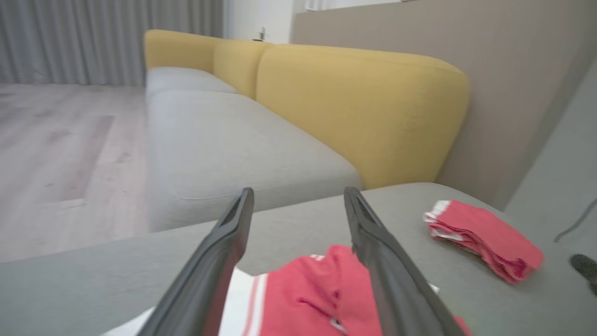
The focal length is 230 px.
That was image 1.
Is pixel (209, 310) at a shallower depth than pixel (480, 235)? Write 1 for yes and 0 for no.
1
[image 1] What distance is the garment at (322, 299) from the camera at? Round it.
about 20 centimeters
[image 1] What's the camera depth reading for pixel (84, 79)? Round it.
about 249 centimeters
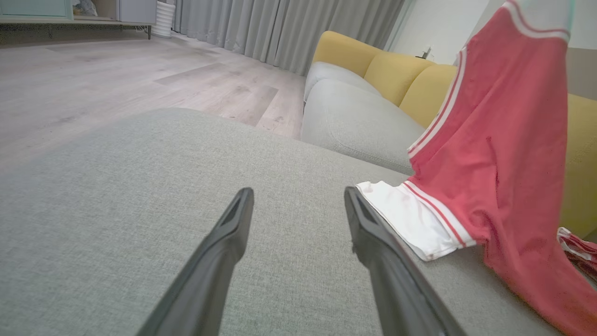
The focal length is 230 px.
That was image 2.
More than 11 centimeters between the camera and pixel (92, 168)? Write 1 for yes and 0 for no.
1
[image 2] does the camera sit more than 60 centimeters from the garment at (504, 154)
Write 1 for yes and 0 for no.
0
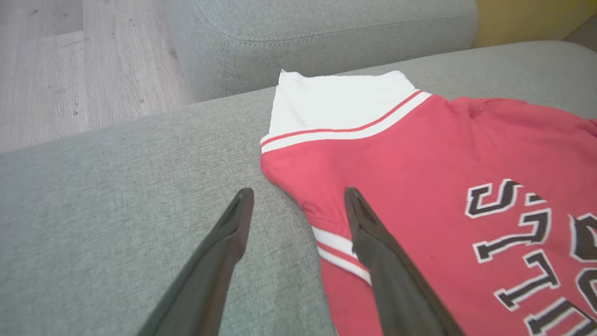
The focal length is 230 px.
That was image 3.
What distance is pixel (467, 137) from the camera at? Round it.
about 20 centimeters
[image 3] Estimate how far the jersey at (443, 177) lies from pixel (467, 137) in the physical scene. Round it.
about 5 centimeters
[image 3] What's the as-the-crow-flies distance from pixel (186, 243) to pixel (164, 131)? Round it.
about 10 centimeters
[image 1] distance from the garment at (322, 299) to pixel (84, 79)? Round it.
about 360 centimeters
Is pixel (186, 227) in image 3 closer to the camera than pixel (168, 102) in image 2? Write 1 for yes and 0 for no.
1
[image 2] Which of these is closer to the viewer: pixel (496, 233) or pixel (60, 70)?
pixel (496, 233)
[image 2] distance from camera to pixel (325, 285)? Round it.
about 19 centimeters
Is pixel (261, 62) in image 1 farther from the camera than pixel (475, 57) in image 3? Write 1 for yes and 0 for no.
1
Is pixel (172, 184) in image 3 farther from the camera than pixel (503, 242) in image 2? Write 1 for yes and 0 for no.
0
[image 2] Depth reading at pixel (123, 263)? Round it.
about 16 centimeters
